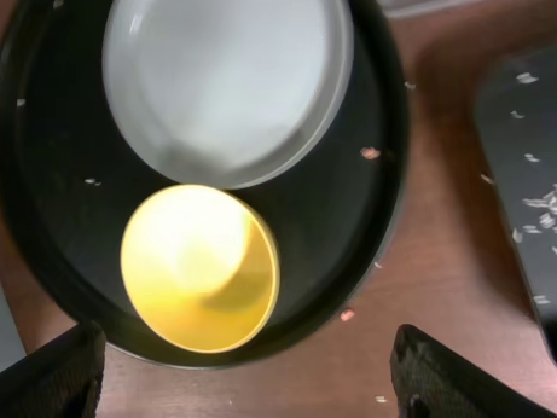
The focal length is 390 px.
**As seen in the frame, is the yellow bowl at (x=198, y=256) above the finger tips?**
Yes.

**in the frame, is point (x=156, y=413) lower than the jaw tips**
Yes.

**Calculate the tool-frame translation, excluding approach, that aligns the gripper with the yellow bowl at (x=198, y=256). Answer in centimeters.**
Shift 3.8 centimeters to the left and 10.0 centimeters down.

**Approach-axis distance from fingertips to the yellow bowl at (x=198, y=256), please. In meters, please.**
Something like 0.193 meters.

